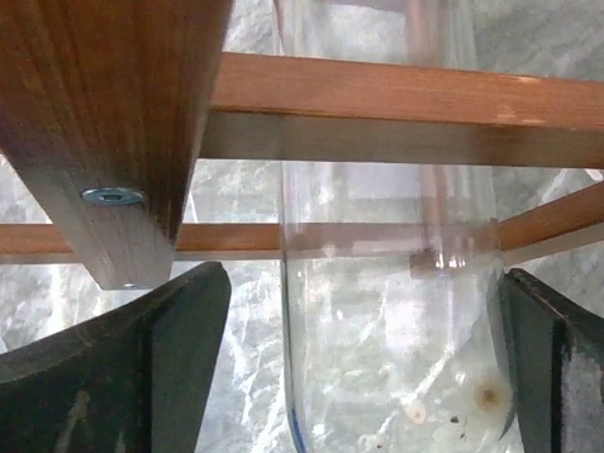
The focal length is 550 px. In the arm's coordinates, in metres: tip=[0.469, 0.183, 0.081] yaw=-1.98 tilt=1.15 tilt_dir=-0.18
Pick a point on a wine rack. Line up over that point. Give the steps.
Wine rack: pixel (29, 75)
Where the gripper would land: (363, 280)
Offset right in the image ≈ 0.021 m (measured parallel to the ground, though from here the point appears left of the landing spot)
Offset up in the image ≈ 0.008 m
Image right, in the arm's axes = (cos(yaw), sin(yaw)) = (cos(-1.98), sin(-1.98)) = (-0.398, -0.917)
Image up, in the arm's axes = (-sin(yaw), cos(yaw)) = (0.917, -0.398)
Move = offset right * image right + offset up * image up = 0.021 * (-0.398, -0.917) + 0.008 * (0.917, -0.398) = (-0.001, -0.022) m
Target = tip + move = (0.469, 0.183) + (-0.001, -0.022) = (0.468, 0.161) m
Length of the move = sqrt((-0.001)^2 + (-0.022)^2) = 0.022 m
Lined up to begin with (within 0.02 m)? 0.022 >= 0.02, so no
